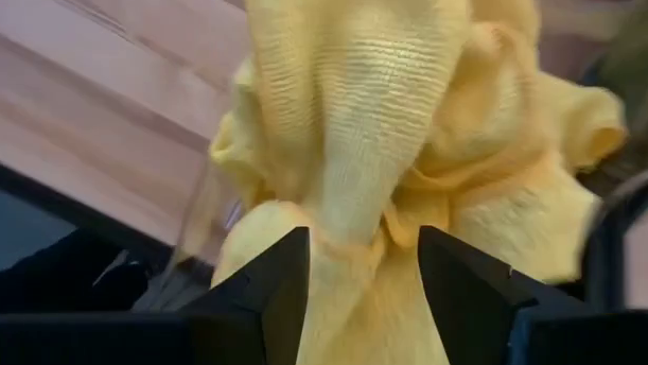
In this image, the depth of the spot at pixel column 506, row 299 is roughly 61 mm.
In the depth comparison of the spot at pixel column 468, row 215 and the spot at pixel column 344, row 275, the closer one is the spot at pixel column 344, row 275.
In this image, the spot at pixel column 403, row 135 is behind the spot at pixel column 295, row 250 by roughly 27 mm.
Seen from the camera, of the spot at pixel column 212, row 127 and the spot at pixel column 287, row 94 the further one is the spot at pixel column 212, row 127.
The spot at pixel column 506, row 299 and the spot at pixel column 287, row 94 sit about 90 mm from each other.
